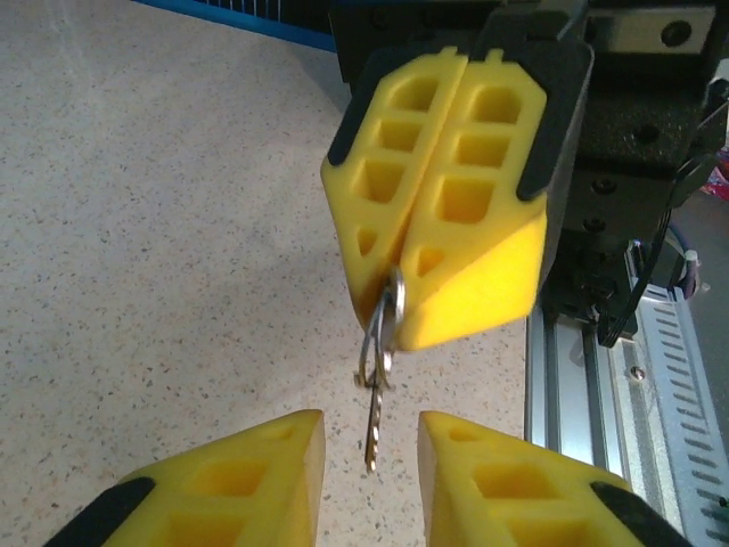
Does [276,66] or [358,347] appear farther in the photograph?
[276,66]

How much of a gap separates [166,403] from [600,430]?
26.9 centimetres

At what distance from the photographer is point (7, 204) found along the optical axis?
0.337 metres

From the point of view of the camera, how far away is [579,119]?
3.59 inches

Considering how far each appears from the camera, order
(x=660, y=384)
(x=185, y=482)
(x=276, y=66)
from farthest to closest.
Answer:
1. (x=276, y=66)
2. (x=660, y=384)
3. (x=185, y=482)

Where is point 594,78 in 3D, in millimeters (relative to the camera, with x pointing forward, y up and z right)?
(118, 52, 62)

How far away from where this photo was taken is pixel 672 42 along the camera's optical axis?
0.105m

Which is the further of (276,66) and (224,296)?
(276,66)

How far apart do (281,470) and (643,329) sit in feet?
1.172

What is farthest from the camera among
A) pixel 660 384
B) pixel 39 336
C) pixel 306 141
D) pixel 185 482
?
pixel 306 141

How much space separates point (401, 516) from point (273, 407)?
94 mm

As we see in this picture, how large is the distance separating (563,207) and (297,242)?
273mm

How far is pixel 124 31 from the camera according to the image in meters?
0.540

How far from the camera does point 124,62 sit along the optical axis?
0.493m

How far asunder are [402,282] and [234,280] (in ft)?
0.844

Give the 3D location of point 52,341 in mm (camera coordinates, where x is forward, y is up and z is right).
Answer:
(272, -42, -193)

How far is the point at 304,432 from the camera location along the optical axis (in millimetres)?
76

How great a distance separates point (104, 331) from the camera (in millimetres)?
281

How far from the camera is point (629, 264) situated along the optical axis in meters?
0.381

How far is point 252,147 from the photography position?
42.4cm

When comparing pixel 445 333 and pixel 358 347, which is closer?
pixel 445 333

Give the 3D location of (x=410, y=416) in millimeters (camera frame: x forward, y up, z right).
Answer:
(272, -88, 28)

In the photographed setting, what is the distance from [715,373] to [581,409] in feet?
0.399
